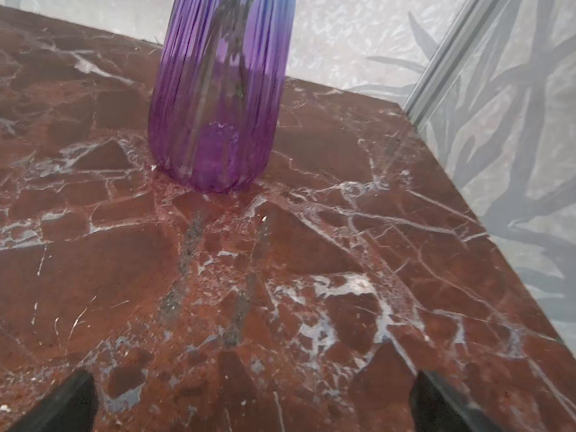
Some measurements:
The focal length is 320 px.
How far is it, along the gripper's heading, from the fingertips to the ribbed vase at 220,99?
about 17.0 centimetres

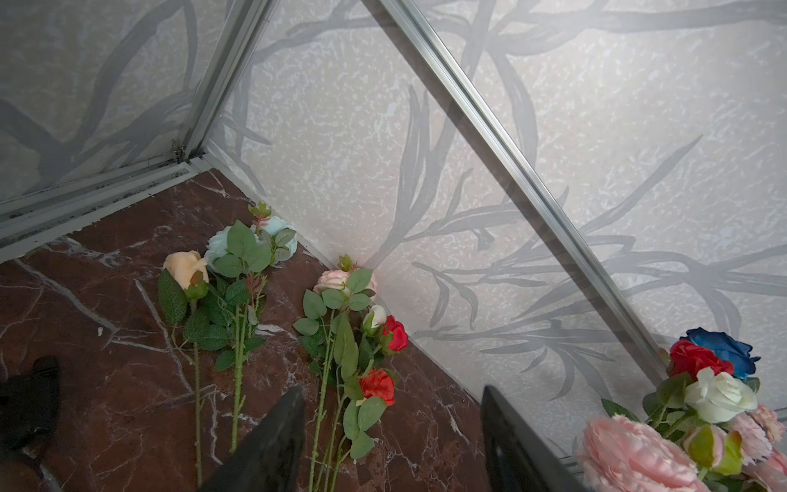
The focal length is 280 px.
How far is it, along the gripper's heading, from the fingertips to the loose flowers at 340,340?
about 27.3 centimetres

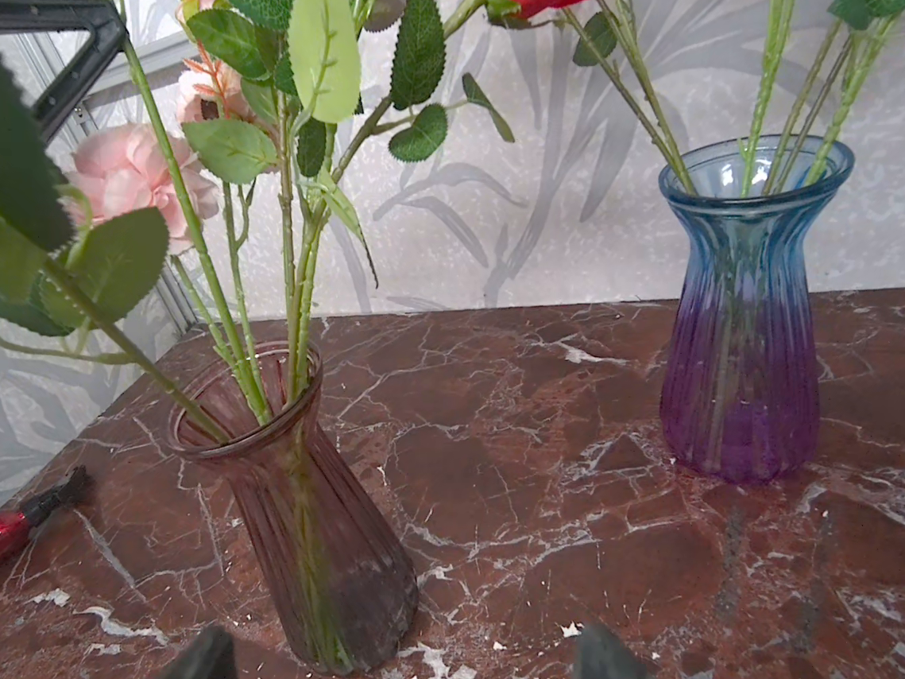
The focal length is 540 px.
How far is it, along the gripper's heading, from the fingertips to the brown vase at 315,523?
about 18.3 centimetres

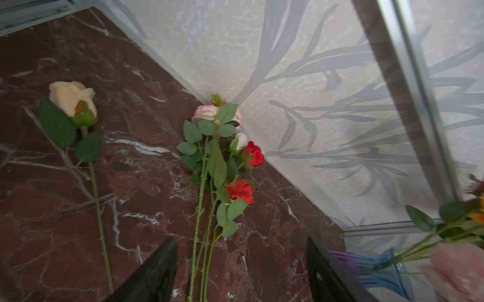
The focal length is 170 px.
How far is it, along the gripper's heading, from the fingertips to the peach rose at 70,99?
about 17.4 centimetres

